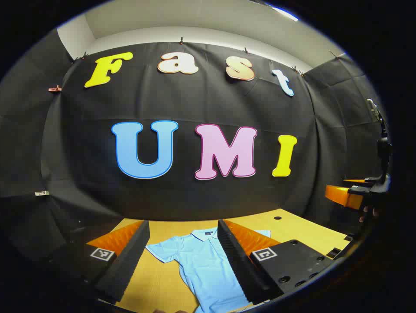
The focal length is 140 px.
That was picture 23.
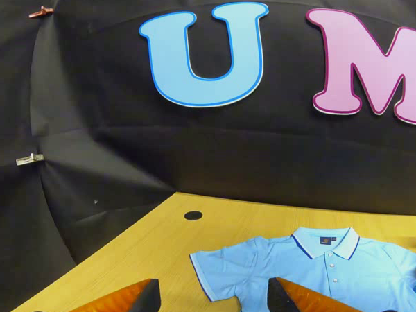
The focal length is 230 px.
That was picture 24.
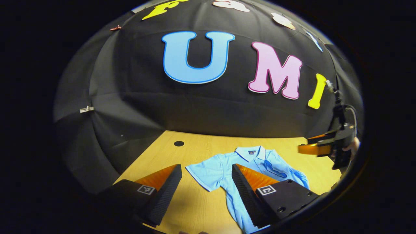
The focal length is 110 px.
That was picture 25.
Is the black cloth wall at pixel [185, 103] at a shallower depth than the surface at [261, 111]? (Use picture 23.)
yes

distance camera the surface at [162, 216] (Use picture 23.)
approx. 27.1 inches

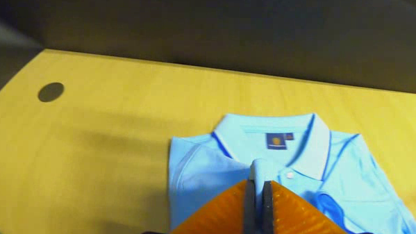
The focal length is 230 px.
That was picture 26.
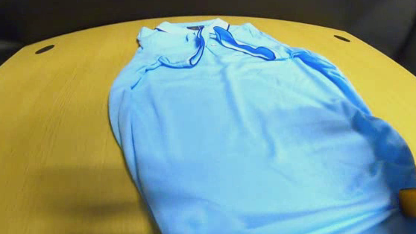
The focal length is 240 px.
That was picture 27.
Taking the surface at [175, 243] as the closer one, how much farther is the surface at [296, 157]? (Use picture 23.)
approx. 13.2 inches

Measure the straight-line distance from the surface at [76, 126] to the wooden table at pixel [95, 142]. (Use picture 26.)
approx. 1.8 inches

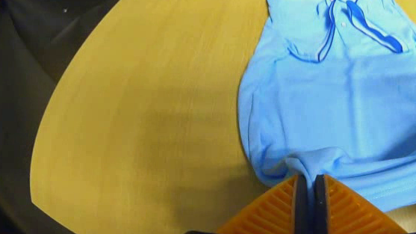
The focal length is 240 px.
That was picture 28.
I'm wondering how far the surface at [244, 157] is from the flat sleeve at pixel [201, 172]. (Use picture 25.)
approx. 8.5 inches

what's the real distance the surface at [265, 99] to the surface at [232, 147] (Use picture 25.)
approx. 12.8 inches

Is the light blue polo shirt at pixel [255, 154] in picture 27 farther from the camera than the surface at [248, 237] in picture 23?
yes

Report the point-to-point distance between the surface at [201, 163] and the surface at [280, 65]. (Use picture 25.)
approx. 25.4 inches

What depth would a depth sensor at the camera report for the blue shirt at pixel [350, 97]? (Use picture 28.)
approx. 9.8 inches

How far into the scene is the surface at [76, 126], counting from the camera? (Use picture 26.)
approx. 10.7 inches

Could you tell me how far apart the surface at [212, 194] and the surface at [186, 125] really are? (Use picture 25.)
approx. 16.9 inches

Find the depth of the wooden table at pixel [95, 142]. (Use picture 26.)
approx. 10.2 inches

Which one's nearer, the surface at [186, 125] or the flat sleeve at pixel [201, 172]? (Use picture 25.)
the flat sleeve at pixel [201, 172]

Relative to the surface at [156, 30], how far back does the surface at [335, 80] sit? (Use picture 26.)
approx. 2.3 inches

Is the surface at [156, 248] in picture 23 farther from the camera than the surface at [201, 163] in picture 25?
yes

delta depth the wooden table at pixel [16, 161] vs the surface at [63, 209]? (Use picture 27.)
approx. 1.5 inches

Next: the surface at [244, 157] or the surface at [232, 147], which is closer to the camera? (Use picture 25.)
the surface at [244, 157]

